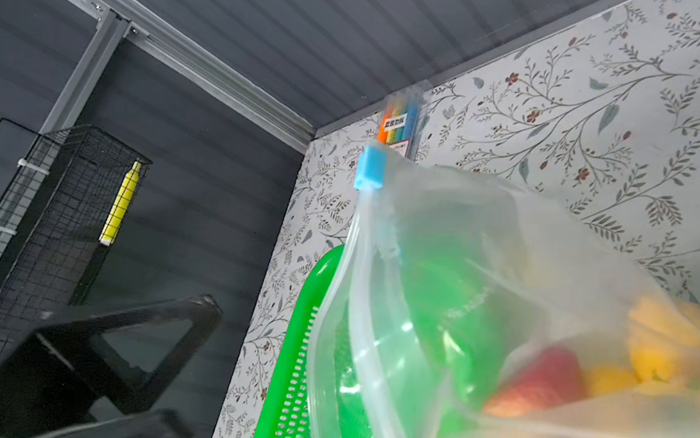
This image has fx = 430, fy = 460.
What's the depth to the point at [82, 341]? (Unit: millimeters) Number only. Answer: 230
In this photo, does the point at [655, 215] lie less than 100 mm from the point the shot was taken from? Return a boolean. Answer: False
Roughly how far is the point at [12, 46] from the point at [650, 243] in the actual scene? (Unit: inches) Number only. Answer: 33.8
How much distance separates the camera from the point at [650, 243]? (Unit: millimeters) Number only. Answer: 322
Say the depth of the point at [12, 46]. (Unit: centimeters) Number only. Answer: 71.1
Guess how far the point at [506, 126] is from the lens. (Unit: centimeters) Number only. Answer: 50.3
